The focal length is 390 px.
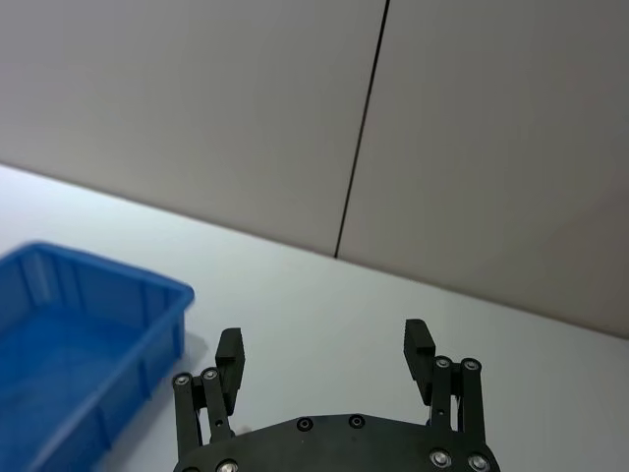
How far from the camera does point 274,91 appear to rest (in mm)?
478

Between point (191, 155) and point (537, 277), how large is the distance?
0.493 m

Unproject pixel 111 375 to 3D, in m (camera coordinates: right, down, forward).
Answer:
(-0.137, 0.095, 0.262)

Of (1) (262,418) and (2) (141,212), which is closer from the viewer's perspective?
(1) (262,418)

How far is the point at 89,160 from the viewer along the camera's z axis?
0.610 m

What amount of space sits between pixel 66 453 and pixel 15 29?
58.3 centimetres

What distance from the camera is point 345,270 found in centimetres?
52.7

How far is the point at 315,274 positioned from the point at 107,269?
249mm

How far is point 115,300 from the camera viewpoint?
371 millimetres

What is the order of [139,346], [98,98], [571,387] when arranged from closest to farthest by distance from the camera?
[139,346] < [571,387] < [98,98]

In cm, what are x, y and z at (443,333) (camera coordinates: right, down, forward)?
(15.1, 11.2, 44.5)

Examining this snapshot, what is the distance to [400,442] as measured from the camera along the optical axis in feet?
0.341

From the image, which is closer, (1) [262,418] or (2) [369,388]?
(1) [262,418]

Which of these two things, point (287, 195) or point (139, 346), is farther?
point (287, 195)

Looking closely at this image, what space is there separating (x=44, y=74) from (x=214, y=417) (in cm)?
63.2

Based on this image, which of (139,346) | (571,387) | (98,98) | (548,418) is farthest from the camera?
(98,98)

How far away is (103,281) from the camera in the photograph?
14.33 inches

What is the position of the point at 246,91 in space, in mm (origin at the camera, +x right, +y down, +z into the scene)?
(-84, -183, 489)

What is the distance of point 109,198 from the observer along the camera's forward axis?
60.1cm

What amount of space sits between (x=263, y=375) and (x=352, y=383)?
84 mm

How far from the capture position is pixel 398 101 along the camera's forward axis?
1.449 ft

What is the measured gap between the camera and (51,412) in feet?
0.979

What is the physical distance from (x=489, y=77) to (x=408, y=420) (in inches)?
13.79
